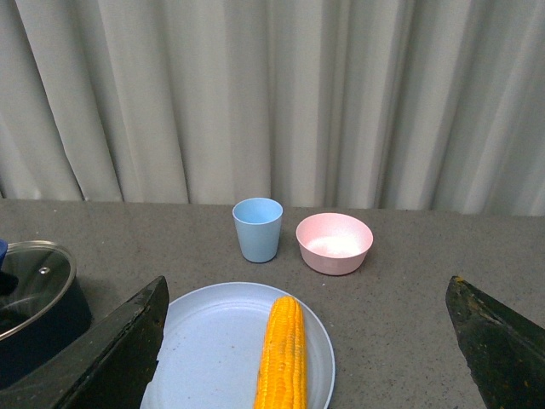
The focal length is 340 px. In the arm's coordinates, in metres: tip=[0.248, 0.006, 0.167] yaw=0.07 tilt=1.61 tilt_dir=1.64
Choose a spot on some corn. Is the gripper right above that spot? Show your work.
Corn: pixel (283, 370)
Spot straight below the gripper: below the image
Error right in the image ≈ -0.003 m
Error up in the image ≈ 0.140 m
Image right, in the arm's axes = (cos(yaw), sin(yaw)) = (cos(0.07), sin(0.07)) = (0.998, 0.070)
Image up, in the arm's axes = (-sin(yaw), cos(yaw)) = (-0.070, 0.998)
Move = error right × image right + error up × image up = -0.003 × (0.998, 0.070) + 0.140 × (-0.070, 0.998) = (-0.013, 0.140) m
Goal = tip + move = (0.248, 0.006) + (-0.013, 0.140) = (0.235, 0.146) m
Length of the move = √((-0.013)² + 0.140²) = 0.141 m
Lined up (within 0.02 m)? 0.141 ≥ 0.02, so no
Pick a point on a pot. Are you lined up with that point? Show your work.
Pot: pixel (44, 313)
Spot straight below the gripper: below the image
Error right in the image ≈ -0.257 m
Error up in the image ≈ 0.187 m
Image right, in the arm's axes = (cos(yaw), sin(yaw)) = (cos(0.07), sin(0.07)) = (0.998, 0.070)
Image up, in the arm's axes = (-sin(yaw), cos(yaw)) = (-0.070, 0.998)
Move = error right × image right + error up × image up = -0.257 × (0.998, 0.070) + 0.187 × (-0.070, 0.998) = (-0.270, 0.169) m
Goal = tip + move = (0.248, 0.006) + (-0.270, 0.169) = (-0.022, 0.175) m
Length of the move = √((-0.270)² + 0.169²) = 0.319 m
Lined up (within 0.02 m)? 0.319 ≥ 0.02, so no
